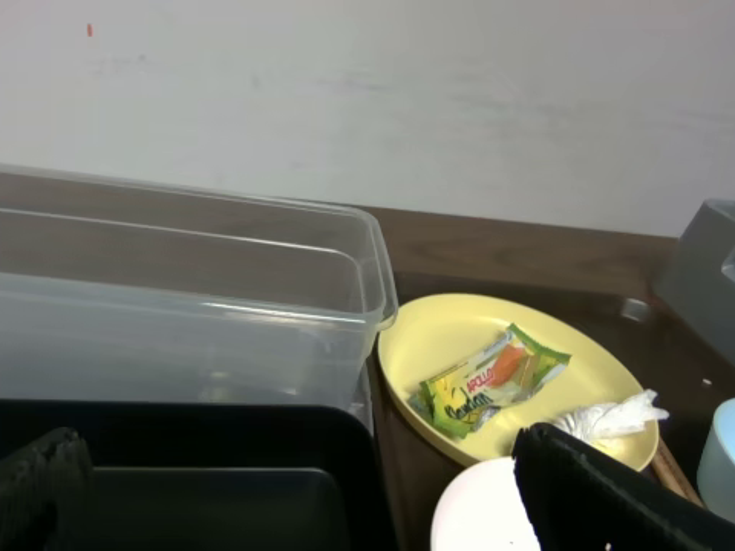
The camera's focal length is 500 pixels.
* **the black tray located at <222, 476> distance from fingertips:** 20 centimeters
* **the plate located at <446, 323> side-to-side offset relative to the gripper:** Right 12 centimeters
* **remaining stroke from the gripper tips to the plate located at <446, 323>:** 27 centimeters
